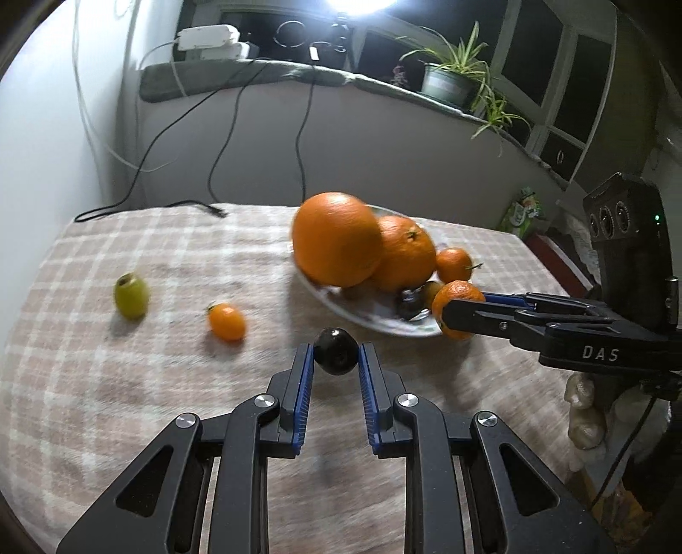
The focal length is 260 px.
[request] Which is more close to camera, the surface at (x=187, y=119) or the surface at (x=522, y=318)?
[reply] surface at (x=522, y=318)
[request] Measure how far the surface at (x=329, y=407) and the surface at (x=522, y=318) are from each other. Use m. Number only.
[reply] 0.128
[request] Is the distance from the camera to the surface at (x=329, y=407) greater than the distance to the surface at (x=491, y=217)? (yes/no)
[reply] No.
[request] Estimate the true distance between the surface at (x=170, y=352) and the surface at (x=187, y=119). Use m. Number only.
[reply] 0.473
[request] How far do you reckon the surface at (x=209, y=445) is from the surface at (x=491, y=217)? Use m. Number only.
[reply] 1.048
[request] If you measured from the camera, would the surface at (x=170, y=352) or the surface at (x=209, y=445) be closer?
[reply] surface at (x=209, y=445)
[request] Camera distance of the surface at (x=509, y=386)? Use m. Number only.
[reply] 0.192
